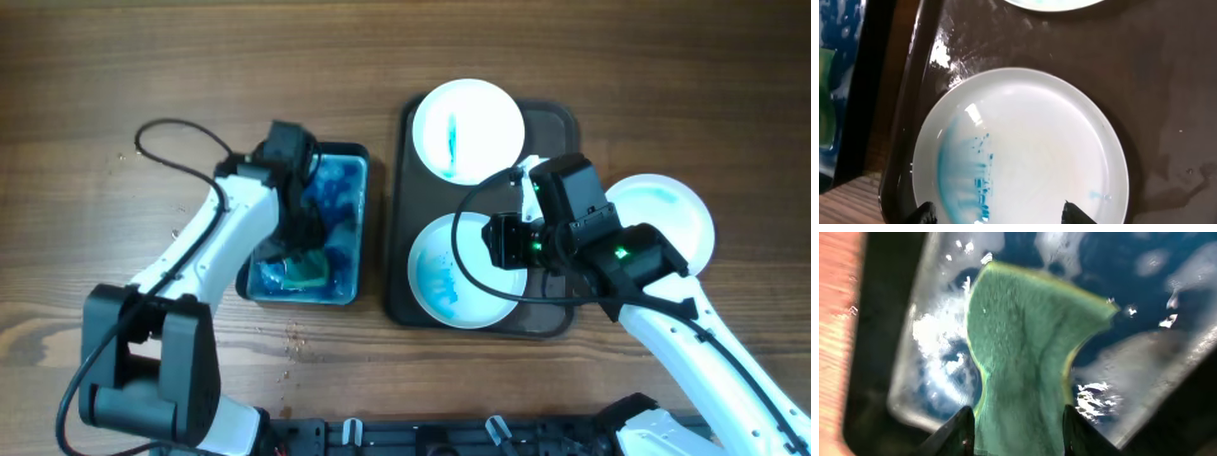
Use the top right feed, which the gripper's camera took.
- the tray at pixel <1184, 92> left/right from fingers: 14.0 cm to the right
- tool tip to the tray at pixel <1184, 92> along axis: 12.0 cm
